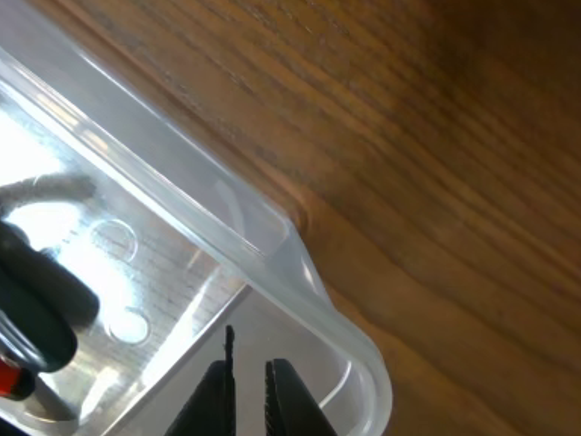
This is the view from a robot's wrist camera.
measured depth of pixel column 220, row 58 (cm)	17.3
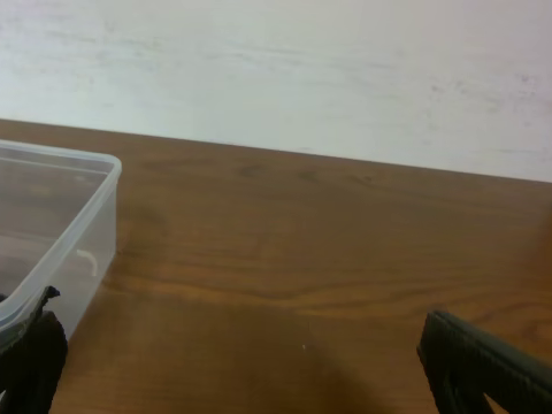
measured depth of pixel column 431, row 176 (cm)	62.6
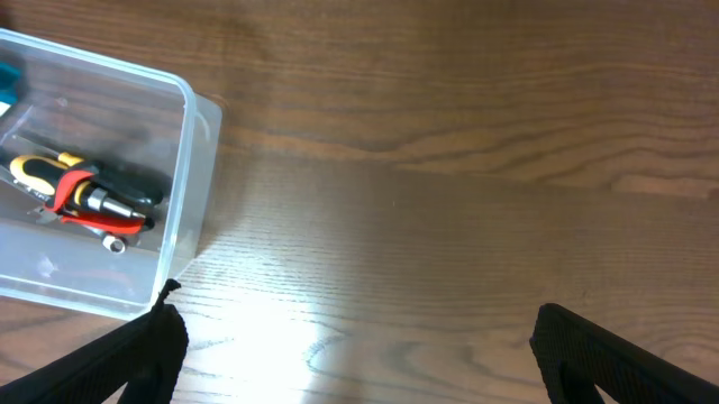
measured depth of pixel column 631, row 184 (cm)	36.5
